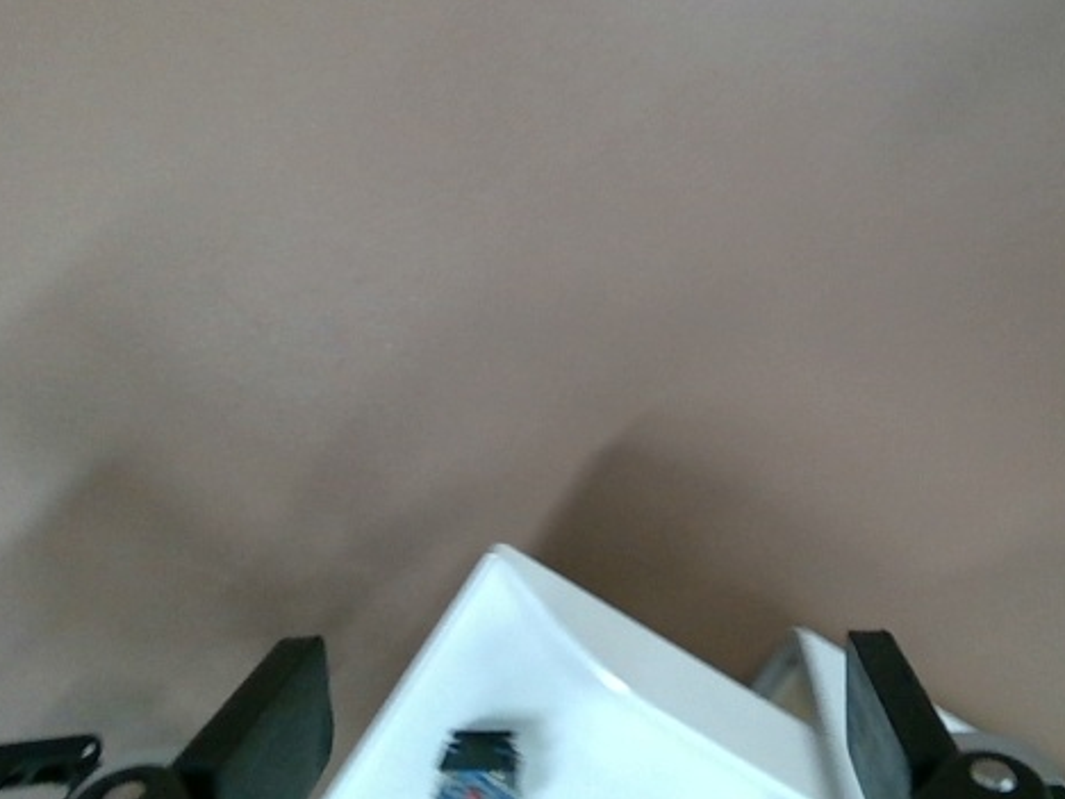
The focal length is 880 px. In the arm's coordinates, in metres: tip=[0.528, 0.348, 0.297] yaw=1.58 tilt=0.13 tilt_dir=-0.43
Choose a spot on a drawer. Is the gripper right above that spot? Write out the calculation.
Drawer: at (663, 761)
Going straight down, the gripper lands at: (649, 312)
Gap right in the picture ≈ 0.008 m
Gap up in the picture ≈ -0.214 m
Picture right, in the arm's axes = (cos(yaw), sin(yaw)) = (cos(1.58), sin(1.58)) = (-0.009, 1.000)
Picture up, in the arm's axes = (-sin(yaw), cos(yaw)) = (-1.000, -0.009)
Move = gap right * picture right + gap up * picture up = 0.008 * (-0.009, 1.000) + (-0.214) * (-1.000, -0.009) = (0.214, 0.010) m
New position = tip + move = (0.528, 0.348) + (0.214, 0.010) = (0.742, 0.358) m
Distance to move = sqrt(0.214^2 + 0.010^2) = 0.214 m
Lined up (within 0.02 m)? 0.214 >= 0.02, so no
